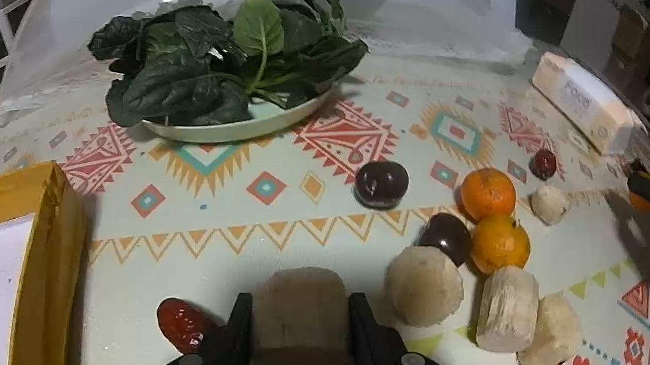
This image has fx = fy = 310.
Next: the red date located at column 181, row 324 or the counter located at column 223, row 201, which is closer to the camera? the red date
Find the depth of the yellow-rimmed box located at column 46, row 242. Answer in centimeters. 10.6 cm
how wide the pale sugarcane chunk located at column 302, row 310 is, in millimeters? 32 mm
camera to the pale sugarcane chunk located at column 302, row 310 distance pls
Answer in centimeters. 9.8 cm
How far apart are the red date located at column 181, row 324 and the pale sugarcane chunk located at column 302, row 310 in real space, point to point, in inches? 1.9 in
